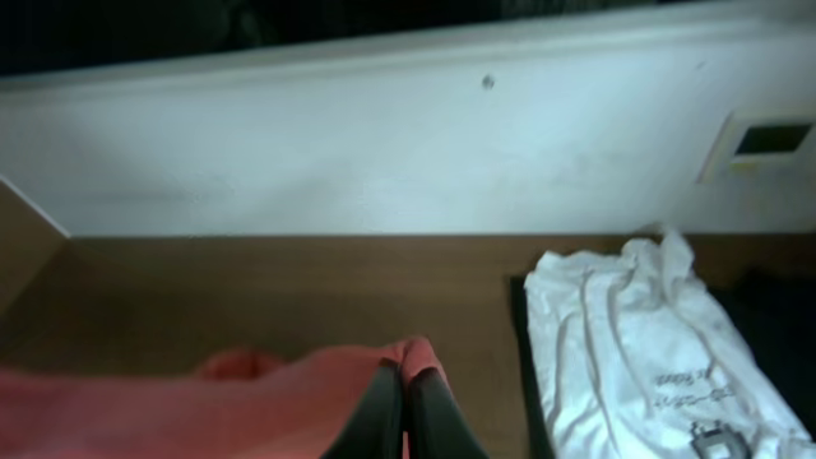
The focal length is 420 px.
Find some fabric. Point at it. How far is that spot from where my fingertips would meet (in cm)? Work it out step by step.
Where the fingertips would meet: at (403, 380), depth ≈ 9.5 cm
Fabric: at (655, 388), depth ≈ 55.9 cm
Ahead = object depth - fingertip depth = 55.9 - 9.5 = 46.4 cm
Right of the fingertips ≈ 34.3 cm
Down from the fingertips ≈ 18.3 cm
Distance = √(ahead² + right² + down²) = √(46.4² + 34.3² + 18.3²) = 60.5 cm
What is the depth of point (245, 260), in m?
0.893
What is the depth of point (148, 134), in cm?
75.3
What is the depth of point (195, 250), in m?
0.935
